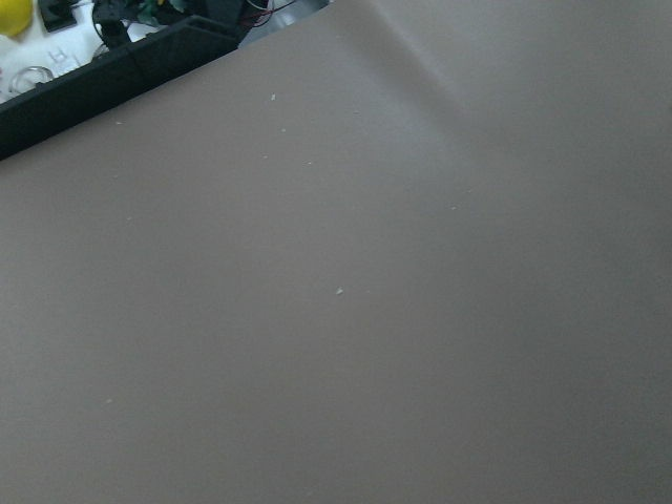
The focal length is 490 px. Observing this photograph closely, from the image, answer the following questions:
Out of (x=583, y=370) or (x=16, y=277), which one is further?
(x=16, y=277)

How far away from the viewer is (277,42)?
0.539 metres

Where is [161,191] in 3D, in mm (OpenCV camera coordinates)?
(-172, -62, 481)

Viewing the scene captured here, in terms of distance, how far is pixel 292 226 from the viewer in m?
0.466

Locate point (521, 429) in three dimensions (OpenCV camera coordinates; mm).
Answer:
(152, 145, 401)

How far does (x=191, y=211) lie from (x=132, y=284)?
87 millimetres

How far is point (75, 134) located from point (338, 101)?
0.906 ft

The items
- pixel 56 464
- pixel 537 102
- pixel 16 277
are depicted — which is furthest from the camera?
pixel 537 102

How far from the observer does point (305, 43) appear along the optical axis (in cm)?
53.8

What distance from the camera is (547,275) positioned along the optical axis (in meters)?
0.444

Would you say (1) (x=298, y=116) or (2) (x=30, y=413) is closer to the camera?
(2) (x=30, y=413)

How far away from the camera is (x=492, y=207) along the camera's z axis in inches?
18.40

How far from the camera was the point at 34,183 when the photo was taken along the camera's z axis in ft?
1.599

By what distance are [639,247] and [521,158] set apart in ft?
0.447

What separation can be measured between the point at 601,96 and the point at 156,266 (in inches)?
18.87

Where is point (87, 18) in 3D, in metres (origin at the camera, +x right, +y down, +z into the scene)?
(-0.288, -0.274, 0.563)

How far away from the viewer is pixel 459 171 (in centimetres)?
48.1

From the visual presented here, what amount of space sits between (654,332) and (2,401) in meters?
0.568

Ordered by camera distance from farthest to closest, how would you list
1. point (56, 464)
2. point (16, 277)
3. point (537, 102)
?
point (537, 102) > point (16, 277) > point (56, 464)

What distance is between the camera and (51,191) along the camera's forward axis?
19.05 inches

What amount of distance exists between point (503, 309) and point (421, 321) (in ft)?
0.244

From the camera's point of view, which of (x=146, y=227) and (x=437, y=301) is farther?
(x=146, y=227)

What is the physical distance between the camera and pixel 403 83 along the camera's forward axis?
0.516 meters
